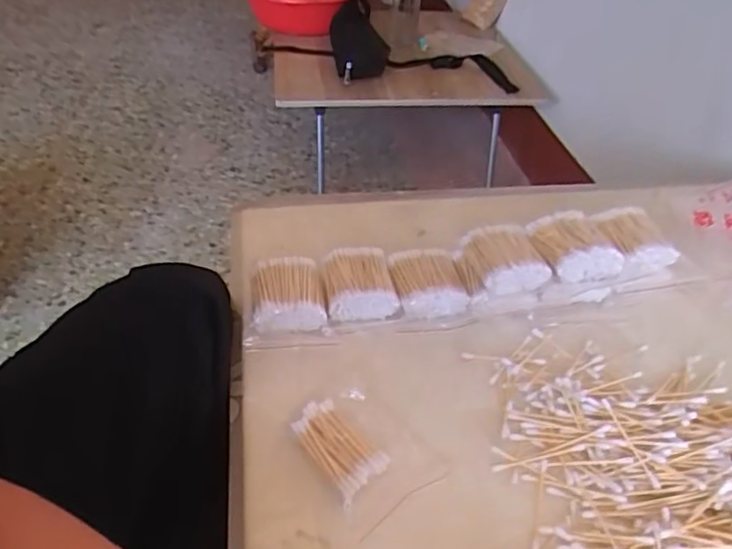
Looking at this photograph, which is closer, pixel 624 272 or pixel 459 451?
pixel 459 451

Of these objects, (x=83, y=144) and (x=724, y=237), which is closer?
(x=724, y=237)

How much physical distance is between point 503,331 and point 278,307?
0.194 m

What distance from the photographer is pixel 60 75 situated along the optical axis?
2053 mm

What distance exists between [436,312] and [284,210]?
0.223 meters

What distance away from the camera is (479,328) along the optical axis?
1.699ft

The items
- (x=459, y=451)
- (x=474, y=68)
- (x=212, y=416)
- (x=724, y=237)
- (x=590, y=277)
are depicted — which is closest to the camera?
(x=459, y=451)

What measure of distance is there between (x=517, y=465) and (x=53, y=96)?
80.59 inches

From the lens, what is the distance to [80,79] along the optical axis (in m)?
2.024

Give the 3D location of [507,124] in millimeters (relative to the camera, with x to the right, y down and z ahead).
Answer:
(320, -340, 1367)

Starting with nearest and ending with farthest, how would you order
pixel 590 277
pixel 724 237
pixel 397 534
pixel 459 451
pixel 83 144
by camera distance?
pixel 397 534, pixel 459 451, pixel 590 277, pixel 724 237, pixel 83 144

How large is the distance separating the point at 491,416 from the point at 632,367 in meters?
0.132

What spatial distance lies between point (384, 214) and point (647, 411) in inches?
13.08

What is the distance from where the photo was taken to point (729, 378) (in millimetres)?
487

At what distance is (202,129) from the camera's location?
1709 mm

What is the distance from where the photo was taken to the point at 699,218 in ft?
2.132

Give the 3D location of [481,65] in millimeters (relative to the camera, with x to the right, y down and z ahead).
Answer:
(268, -487, 1407)

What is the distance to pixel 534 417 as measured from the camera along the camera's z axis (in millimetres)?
449

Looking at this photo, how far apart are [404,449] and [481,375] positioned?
96 mm

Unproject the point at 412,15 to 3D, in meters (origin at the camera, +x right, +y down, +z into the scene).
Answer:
(0.121, -0.676, 1.577)

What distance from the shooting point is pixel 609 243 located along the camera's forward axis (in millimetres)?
532

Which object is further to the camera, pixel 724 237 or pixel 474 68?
pixel 474 68

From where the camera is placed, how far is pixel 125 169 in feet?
4.945
